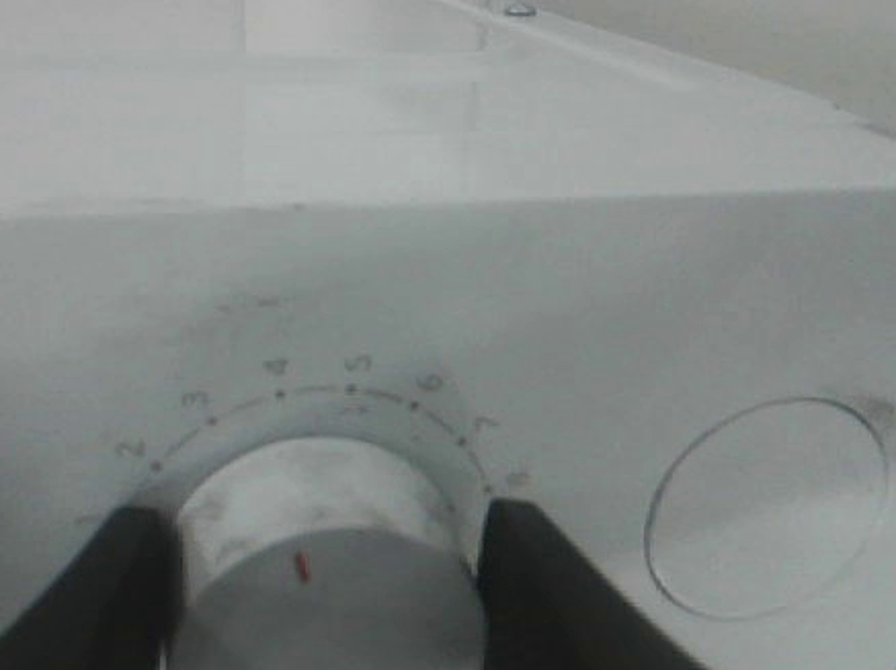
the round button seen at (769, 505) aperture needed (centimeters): 3.4
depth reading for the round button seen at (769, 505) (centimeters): 13.8
